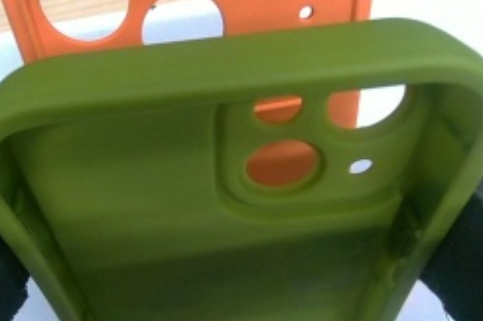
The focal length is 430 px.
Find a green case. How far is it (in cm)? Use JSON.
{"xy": [211, 272], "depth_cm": 8.7}
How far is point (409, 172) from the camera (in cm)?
7.5
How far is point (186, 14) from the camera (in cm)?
23.5
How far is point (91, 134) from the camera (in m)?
0.065
